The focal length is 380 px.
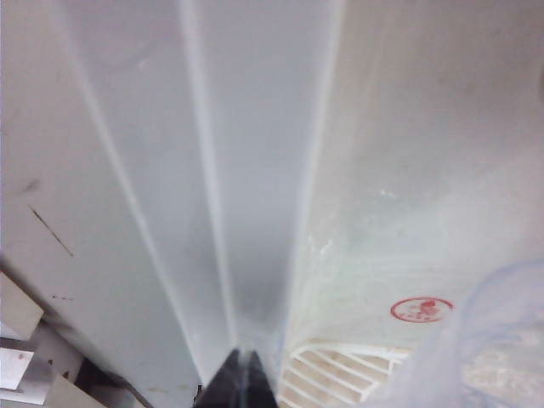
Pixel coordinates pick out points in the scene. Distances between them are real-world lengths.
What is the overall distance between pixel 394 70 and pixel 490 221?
6.3 cm

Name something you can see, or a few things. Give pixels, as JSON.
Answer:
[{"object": "plastic mug", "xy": [501, 341]}, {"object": "drip grille", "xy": [340, 374]}]

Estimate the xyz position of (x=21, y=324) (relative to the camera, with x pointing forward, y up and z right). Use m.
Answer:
(0.222, -0.068, -0.148)

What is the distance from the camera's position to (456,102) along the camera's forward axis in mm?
87

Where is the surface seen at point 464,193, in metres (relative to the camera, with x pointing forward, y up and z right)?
(0.110, 0.003, 0.052)

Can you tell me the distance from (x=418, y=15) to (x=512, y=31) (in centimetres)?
1.8

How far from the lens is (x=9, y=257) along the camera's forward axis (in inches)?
7.47

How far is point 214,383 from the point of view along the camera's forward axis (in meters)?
0.082

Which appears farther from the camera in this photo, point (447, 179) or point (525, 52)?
point (447, 179)

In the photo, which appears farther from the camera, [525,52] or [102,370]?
[102,370]

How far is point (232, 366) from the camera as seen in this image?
0.285 ft

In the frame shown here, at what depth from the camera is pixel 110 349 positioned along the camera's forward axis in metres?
0.287

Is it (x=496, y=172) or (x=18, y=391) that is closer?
(x=496, y=172)

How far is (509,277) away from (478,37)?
0.353ft

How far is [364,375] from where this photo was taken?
205mm

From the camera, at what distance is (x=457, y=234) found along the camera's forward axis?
4.94 inches

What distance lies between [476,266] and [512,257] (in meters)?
0.012

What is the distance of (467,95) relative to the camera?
0.085 metres
